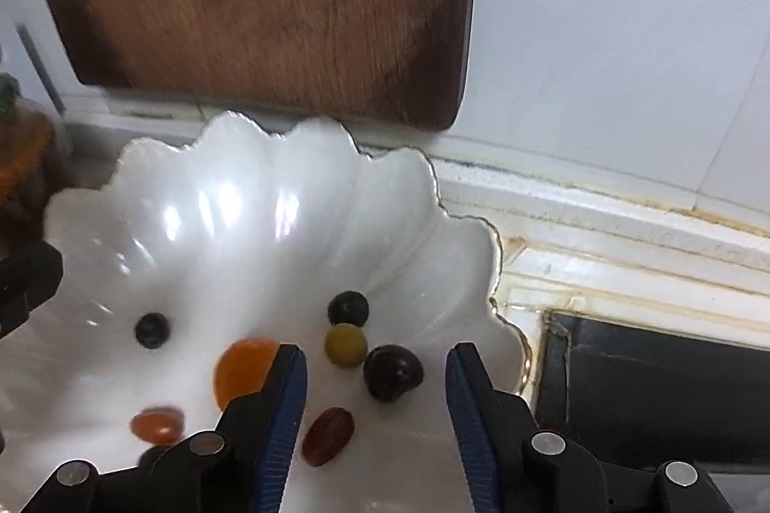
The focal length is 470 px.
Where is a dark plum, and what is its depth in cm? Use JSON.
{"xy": [394, 372], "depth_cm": 21.3}
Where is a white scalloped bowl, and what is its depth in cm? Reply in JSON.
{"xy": [234, 196], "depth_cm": 28.6}
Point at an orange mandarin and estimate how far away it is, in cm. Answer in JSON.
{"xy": [246, 370], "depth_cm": 20.4}
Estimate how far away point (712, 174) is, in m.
0.22
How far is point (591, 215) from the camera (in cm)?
25.9
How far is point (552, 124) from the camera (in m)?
0.24
